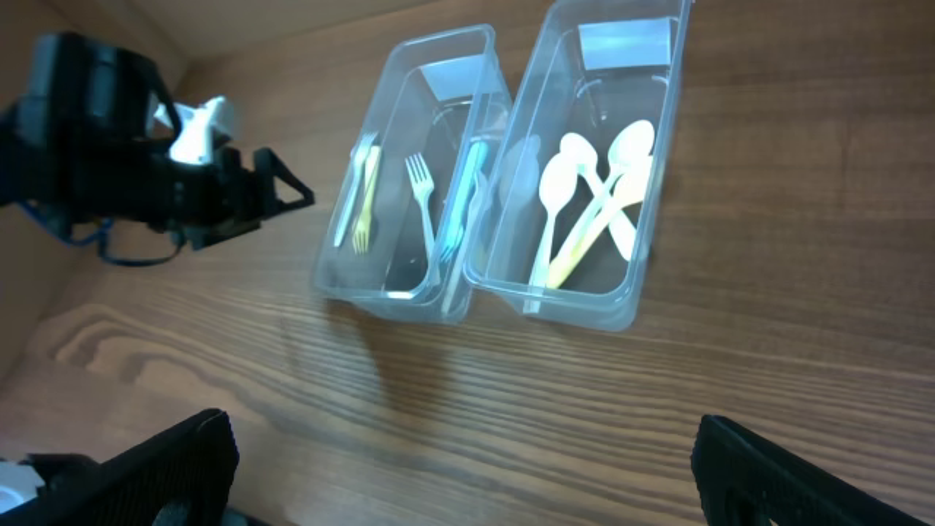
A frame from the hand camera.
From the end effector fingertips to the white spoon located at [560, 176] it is 41.1 centimetres.
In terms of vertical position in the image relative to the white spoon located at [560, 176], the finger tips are further down.
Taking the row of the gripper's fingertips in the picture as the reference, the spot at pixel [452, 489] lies below it.
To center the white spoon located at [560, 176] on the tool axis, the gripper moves 9.5 centimetres right and 4.8 centimetres down.
